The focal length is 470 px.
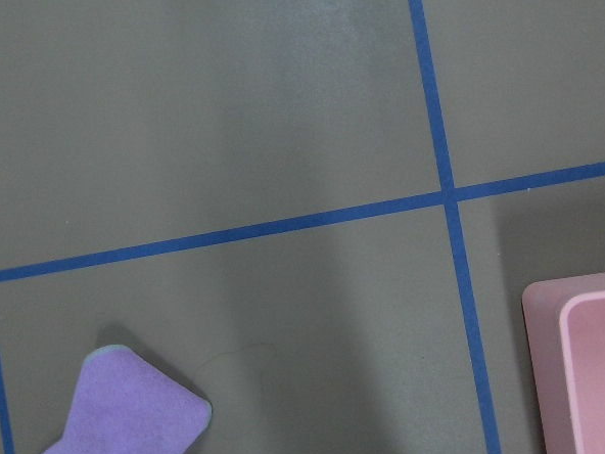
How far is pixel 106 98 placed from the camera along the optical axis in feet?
1.301

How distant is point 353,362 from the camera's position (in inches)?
14.54

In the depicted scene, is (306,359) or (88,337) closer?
(306,359)

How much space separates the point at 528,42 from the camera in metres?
0.344

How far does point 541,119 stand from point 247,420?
325 mm

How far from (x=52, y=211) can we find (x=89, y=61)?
0.130 metres

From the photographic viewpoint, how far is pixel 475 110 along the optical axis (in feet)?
1.151

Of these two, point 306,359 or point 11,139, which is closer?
point 306,359

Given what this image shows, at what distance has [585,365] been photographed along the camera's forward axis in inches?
13.39

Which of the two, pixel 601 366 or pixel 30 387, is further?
pixel 30 387

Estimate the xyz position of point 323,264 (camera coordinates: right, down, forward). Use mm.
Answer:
(16, 29, 371)

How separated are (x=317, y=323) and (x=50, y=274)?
9.14 inches

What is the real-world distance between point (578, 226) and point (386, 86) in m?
0.175

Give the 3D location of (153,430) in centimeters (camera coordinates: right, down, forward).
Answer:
(-11.1, 15.3, 35.8)

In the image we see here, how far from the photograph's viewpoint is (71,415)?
365mm

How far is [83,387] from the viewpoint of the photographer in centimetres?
36.7

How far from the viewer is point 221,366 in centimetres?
38.7

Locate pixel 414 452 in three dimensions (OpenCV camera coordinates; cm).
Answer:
(8.6, 17.3, 36.3)

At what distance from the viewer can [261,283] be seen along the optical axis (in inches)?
14.95

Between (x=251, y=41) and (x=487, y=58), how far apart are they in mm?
183

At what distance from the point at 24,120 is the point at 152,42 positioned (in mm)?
132
